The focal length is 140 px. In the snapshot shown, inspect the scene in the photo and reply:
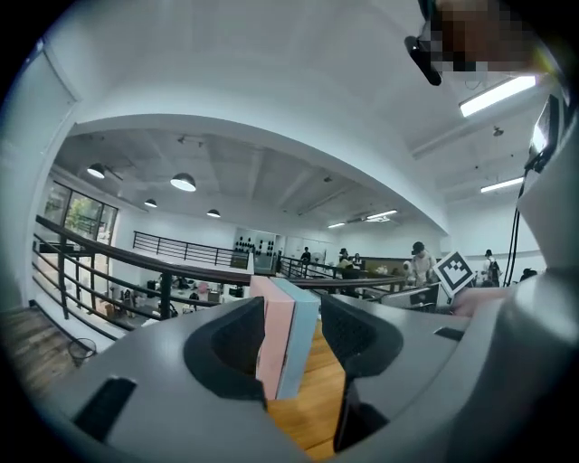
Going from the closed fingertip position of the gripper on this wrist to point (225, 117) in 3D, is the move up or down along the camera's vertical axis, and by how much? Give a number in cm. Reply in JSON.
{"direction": "up", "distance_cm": 98.5}

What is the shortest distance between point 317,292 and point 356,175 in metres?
3.15

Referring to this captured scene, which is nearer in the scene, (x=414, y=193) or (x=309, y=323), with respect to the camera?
(x=309, y=323)

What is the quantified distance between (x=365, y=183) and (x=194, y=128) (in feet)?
6.32

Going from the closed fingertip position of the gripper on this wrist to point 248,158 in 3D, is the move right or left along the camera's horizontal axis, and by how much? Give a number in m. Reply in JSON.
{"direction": "left", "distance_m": 1.159}

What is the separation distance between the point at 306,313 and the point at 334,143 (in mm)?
1514

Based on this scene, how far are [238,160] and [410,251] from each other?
257.83 inches

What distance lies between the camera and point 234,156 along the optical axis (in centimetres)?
334.3

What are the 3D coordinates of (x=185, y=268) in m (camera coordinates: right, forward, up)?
(-0.689, 0.748, -0.251)

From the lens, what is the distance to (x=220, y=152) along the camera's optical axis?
3.12 m

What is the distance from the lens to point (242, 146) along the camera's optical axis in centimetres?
295.0

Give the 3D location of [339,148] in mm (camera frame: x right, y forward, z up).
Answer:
(514, 1261, 849)

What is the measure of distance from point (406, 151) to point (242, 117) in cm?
306.8

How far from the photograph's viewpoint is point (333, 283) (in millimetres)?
1102

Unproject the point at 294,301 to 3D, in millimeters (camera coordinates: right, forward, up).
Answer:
(9, 282, -159)

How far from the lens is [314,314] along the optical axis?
0.957 feet

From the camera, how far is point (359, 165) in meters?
1.33

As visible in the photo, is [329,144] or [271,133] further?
[329,144]

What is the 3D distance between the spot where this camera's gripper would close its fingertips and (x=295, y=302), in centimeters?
20.3

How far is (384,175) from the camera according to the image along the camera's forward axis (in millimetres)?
1509

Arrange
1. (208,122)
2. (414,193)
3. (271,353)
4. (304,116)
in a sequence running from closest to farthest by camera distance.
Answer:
(271,353) < (208,122) < (304,116) < (414,193)

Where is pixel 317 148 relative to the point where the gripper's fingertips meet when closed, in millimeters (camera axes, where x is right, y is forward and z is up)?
(237, 1032, 803)

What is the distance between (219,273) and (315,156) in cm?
130.8

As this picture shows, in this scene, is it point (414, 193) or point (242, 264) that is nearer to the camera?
point (414, 193)

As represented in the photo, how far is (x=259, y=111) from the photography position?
0.99m

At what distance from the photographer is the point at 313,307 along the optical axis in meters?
0.29

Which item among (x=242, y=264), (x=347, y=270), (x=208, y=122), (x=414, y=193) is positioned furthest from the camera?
(x=242, y=264)
